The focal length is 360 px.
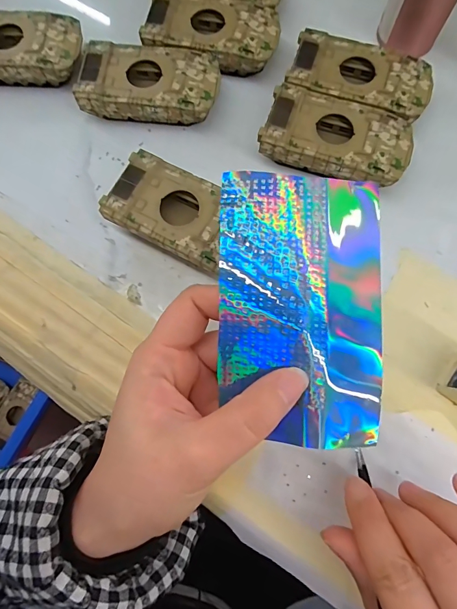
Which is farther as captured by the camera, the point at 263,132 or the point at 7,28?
the point at 7,28

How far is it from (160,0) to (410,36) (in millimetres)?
187

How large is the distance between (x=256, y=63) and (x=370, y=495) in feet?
0.932

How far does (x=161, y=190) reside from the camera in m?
0.230

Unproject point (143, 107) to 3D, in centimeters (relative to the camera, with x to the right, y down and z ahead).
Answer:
(-5.9, -13.6, 25.2)

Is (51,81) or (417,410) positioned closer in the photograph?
(417,410)

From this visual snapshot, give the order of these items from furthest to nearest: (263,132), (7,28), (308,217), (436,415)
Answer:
1. (7,28)
2. (263,132)
3. (436,415)
4. (308,217)

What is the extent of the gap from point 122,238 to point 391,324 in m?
0.185

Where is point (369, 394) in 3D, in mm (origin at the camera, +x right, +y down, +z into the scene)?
(64, 41, 165)

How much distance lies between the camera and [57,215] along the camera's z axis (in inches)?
9.97

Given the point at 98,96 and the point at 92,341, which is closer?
the point at 92,341

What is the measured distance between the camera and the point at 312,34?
0.259m

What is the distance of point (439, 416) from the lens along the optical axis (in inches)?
8.50

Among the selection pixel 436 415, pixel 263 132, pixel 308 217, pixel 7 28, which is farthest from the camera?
pixel 7 28

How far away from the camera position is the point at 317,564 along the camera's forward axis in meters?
0.197

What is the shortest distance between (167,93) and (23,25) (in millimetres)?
123

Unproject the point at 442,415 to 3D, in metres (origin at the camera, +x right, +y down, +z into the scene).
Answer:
(0.127, 0.066, 0.216)

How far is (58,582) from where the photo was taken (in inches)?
6.05

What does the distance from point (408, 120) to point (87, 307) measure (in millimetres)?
246

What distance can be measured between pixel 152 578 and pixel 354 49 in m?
0.351

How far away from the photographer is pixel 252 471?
0.209 metres

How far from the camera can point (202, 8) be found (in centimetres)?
27.0

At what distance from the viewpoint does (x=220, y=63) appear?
0.869ft
